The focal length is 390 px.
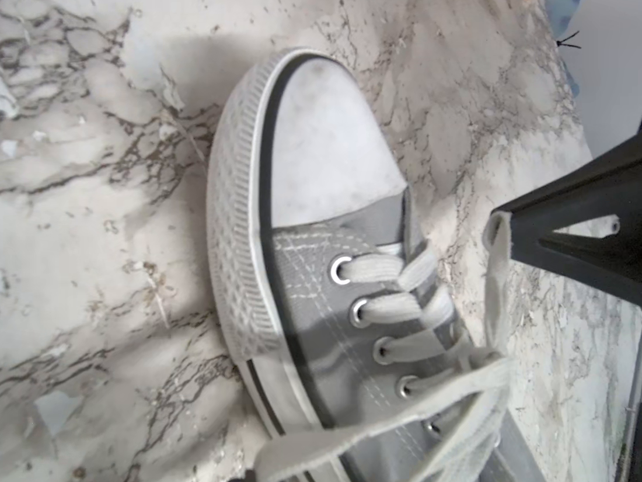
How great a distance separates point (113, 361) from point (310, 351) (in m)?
0.057

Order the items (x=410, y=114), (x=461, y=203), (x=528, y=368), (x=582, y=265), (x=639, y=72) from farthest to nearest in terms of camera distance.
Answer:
(x=639, y=72)
(x=528, y=368)
(x=461, y=203)
(x=410, y=114)
(x=582, y=265)

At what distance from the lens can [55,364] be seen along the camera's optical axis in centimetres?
9.1

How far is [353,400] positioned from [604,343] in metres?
0.447

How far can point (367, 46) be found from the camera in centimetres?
24.4

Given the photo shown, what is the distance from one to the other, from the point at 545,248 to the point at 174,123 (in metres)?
0.141

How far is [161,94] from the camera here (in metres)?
0.134

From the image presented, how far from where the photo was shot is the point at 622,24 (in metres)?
0.596

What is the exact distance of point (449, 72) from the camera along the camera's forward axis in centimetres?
31.9

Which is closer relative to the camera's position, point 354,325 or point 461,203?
point 354,325

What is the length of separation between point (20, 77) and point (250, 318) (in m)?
0.091

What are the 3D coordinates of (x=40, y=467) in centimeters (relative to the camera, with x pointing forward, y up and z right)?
(8.3, -5.3, -7.0)

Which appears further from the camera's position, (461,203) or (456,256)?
(461,203)

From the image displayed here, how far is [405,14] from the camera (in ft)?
0.941

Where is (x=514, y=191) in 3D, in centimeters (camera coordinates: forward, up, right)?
(36.4, 3.6, 15.5)

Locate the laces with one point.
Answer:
(304, 455)

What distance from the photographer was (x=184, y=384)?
4.57 inches

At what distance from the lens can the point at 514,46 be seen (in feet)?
1.473
